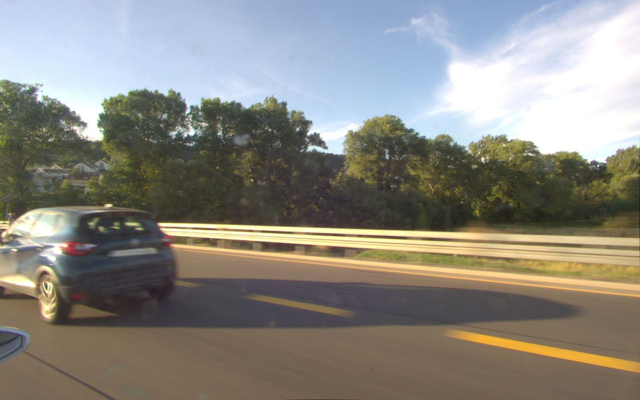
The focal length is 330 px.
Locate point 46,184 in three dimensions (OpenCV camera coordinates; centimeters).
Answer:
(-4710, -362, 5634)

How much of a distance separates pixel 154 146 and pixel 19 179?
21.4 m

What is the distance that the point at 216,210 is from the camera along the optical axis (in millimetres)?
59677

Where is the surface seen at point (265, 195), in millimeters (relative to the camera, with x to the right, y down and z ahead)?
(-10483, -1988, 62440)

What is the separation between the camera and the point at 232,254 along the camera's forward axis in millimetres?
11419

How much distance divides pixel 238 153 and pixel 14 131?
119 ft

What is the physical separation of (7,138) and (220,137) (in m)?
32.5

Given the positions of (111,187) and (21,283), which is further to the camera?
(111,187)

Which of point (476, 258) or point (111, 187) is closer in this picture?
point (476, 258)

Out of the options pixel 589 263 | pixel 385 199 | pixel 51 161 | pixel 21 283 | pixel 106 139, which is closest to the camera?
pixel 21 283

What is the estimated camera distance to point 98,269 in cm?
410

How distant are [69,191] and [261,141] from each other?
35403 mm

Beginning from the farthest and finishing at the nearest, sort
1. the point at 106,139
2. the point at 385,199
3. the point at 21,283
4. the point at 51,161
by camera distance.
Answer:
the point at 385,199, the point at 106,139, the point at 51,161, the point at 21,283

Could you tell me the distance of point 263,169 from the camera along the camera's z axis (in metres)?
77.8

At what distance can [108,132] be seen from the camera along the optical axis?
58.5 meters

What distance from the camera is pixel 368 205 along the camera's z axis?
220 ft

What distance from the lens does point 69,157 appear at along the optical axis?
6296 cm

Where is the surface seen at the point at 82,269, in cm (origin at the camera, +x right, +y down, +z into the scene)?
(-291, 74, 401)

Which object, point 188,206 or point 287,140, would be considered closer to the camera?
point 188,206

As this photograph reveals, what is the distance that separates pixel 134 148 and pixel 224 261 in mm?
64711

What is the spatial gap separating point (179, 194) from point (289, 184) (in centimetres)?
2297

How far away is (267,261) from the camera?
10.1 meters

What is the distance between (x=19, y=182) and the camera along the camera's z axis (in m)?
57.7
